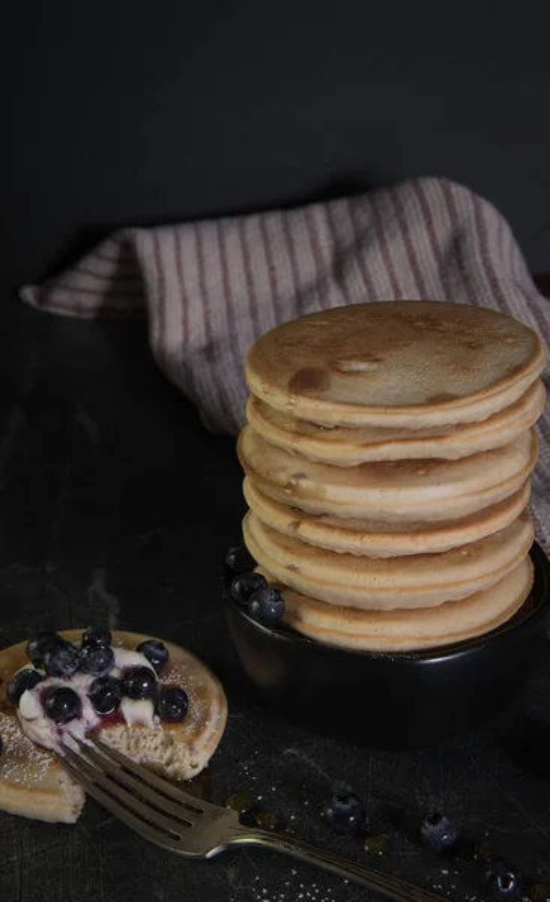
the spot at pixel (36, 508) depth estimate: 87 cm
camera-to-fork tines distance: 66 cm
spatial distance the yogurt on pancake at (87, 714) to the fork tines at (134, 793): 4 cm
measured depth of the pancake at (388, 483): 63 cm
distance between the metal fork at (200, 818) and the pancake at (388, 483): 14 cm
